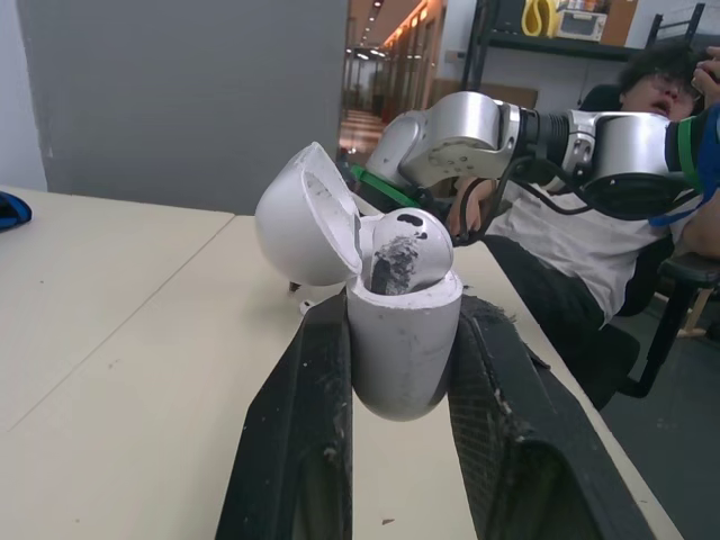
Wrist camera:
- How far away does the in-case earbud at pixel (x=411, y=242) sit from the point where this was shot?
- 0.074 metres
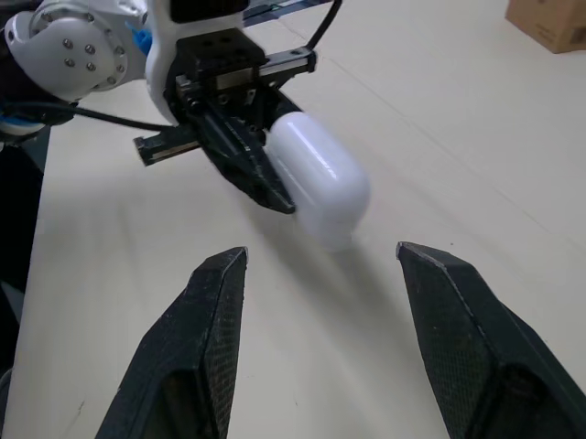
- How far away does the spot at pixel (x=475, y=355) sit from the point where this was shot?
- 0.063 metres
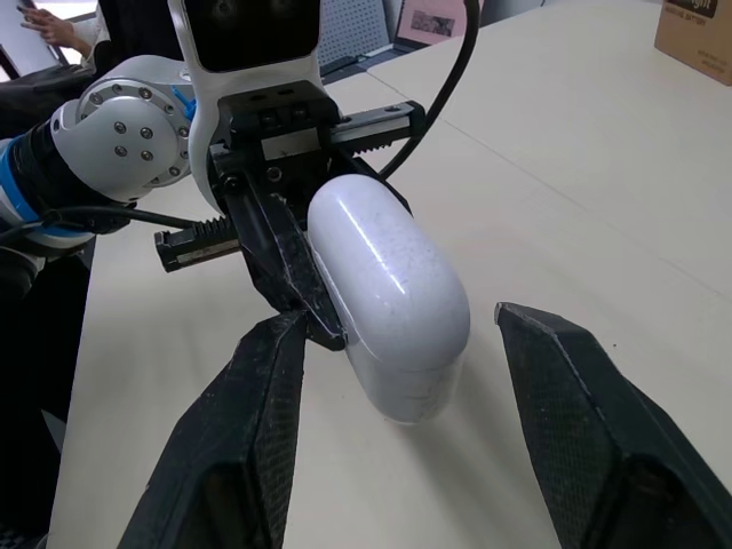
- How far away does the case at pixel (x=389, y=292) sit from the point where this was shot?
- 0.083 metres
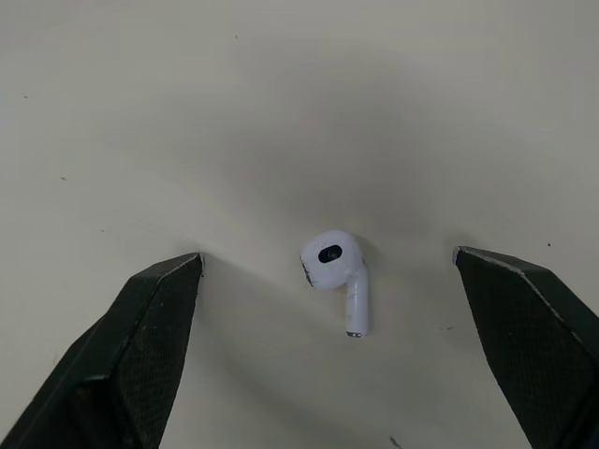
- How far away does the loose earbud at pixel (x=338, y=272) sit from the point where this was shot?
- 0.095 metres
